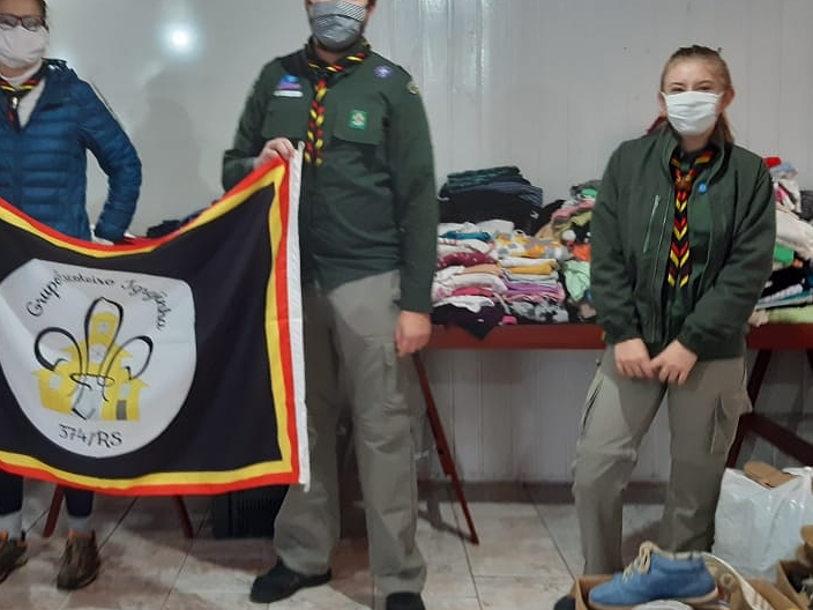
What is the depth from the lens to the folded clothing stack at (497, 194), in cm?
327.3
